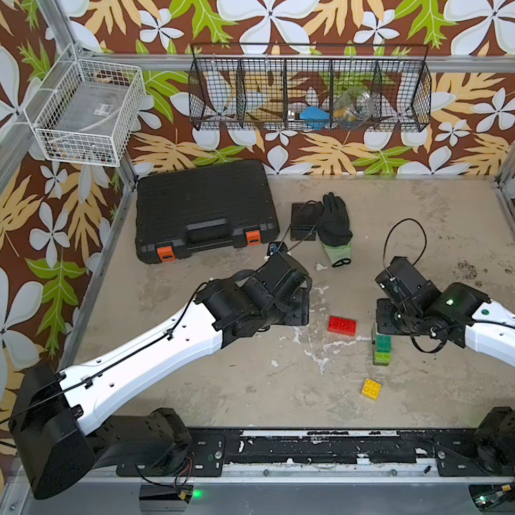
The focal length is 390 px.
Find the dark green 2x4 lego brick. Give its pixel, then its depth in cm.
(384, 343), 84.5 cm
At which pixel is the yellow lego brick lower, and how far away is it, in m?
(372, 389), 0.819 m
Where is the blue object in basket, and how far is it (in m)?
(317, 119), 0.951 m
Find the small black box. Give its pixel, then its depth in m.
(304, 221), 1.061 m
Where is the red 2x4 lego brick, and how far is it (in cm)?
(335, 325), 90.8 cm
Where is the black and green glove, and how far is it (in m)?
(334, 233), 1.079 m
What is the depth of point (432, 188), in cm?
120.5
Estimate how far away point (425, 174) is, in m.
1.262
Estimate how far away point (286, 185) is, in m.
1.216
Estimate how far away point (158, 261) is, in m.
1.012
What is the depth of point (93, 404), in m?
0.411
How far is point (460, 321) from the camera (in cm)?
54.4
